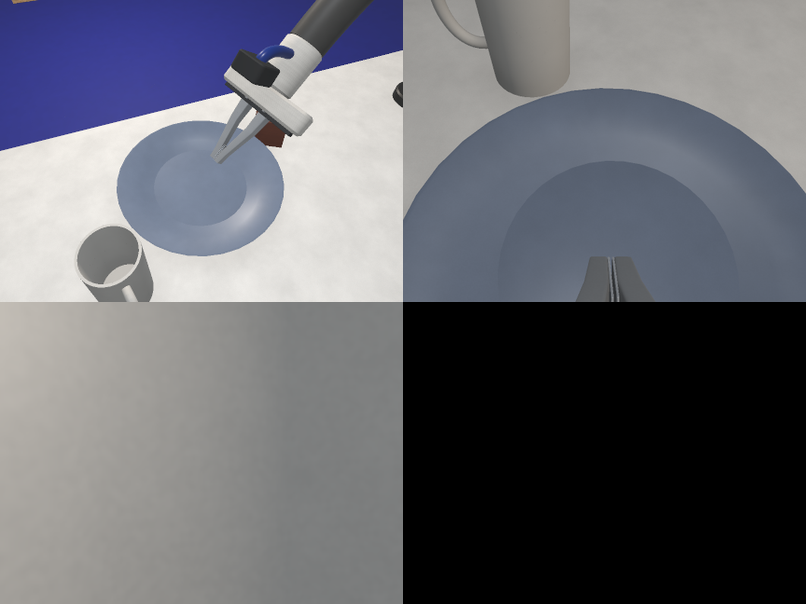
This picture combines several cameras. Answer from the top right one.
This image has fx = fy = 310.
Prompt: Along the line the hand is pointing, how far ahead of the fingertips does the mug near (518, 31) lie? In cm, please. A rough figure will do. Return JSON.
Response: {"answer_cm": 11}

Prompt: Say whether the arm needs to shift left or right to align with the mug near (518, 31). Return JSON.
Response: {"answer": "left"}

